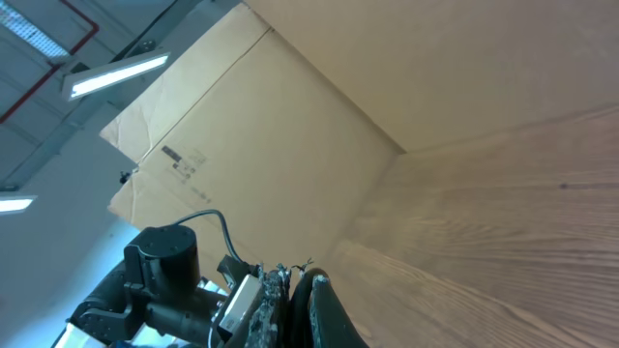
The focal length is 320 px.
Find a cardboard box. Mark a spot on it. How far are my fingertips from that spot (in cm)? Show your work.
Where the fingertips would meet: at (306, 287), depth ≈ 9.5 cm
Cardboard box: at (250, 143), depth ≈ 108.8 cm
Forward = object depth − fingertip depth = 108.8 − 9.5 = 99.3 cm
Right of the fingertips ≈ -19.7 cm
Down from the fingertips ≈ -13.4 cm
Total distance = √(forward² + right² + down²) = √(99.3² + (-19.7)² + (-13.4)²) = 102.1 cm
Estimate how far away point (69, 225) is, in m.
3.269
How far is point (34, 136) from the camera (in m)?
3.038
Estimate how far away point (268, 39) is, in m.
1.157
